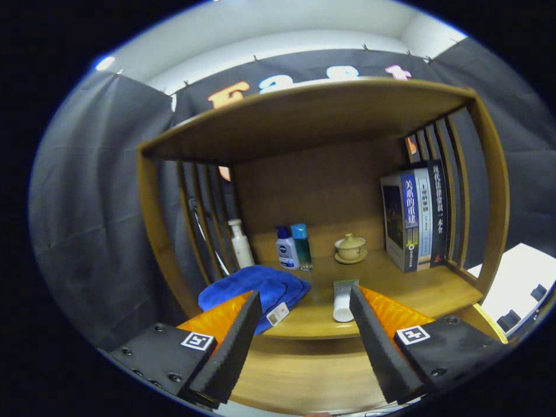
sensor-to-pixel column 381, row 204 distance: 51.7 cm
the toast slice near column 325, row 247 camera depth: not visible
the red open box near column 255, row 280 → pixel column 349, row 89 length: no red open box visible
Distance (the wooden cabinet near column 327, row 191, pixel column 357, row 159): 14.6 cm
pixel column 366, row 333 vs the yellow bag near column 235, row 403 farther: yellow bag not visible
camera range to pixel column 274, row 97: 22.8 cm
